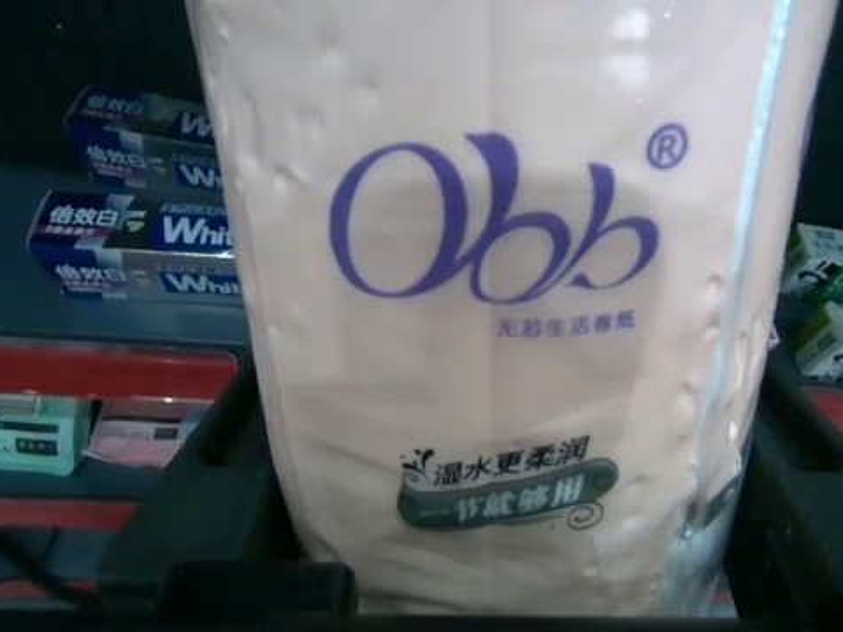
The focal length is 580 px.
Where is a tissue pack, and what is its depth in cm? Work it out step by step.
Position in the image: (123, 244)
Edge pixels: (132, 297), (138, 196)
Span in the image = sqrt((138 - 132)**2 + (297 - 196)**2) = 101 px
Real span ~ 6.6 cm
Distance from the camera = focal length * real span / span in the image = 580 * 6.6 / 101 = 37.9 cm
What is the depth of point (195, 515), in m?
0.074
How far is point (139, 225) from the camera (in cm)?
35.5
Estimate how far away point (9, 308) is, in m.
0.377
